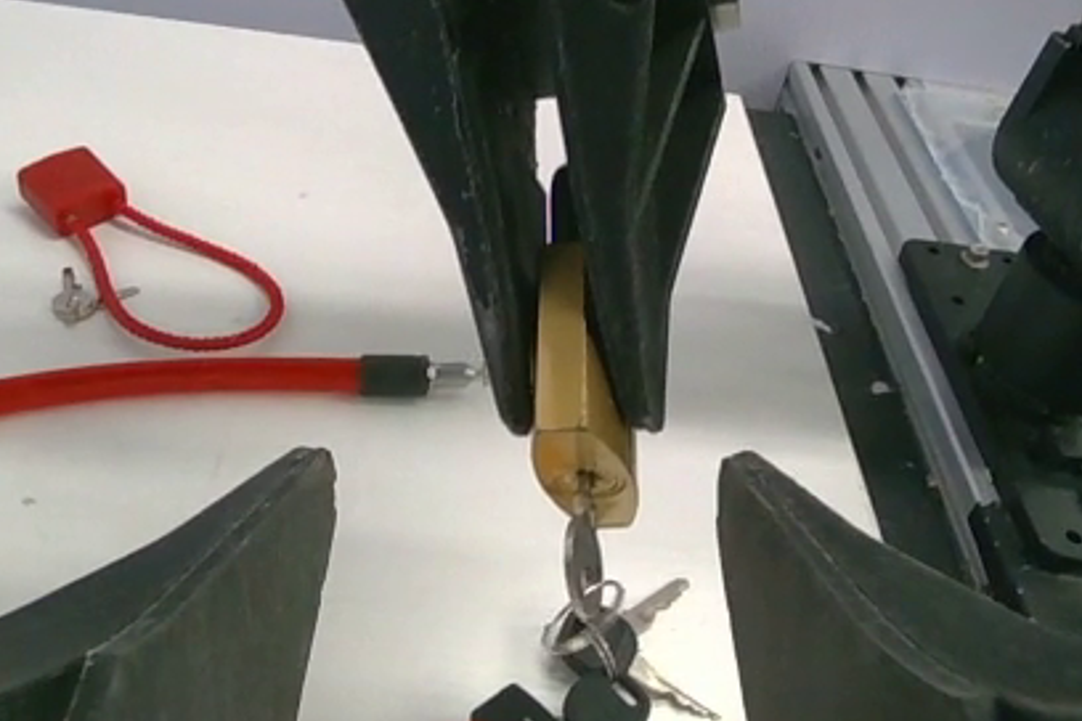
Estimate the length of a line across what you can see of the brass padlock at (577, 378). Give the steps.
Actual span: about 4.9 cm
Opposite edges: (569, 244), (587, 516)
Span in the image = sqrt((587 - 569)^2 + (516 - 244)^2) = 273 px
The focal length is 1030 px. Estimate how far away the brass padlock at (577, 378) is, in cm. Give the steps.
Depth = focal length * actual span / span in the image = 1030 * 4.9 / 273 = 18.5 cm
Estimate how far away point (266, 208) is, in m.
0.472
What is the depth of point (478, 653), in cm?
31.3
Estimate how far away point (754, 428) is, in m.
0.408
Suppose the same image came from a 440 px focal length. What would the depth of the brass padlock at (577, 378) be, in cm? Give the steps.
Depth = focal length * actual span / span in the image = 440 * 4.9 / 273 = 7.9 cm
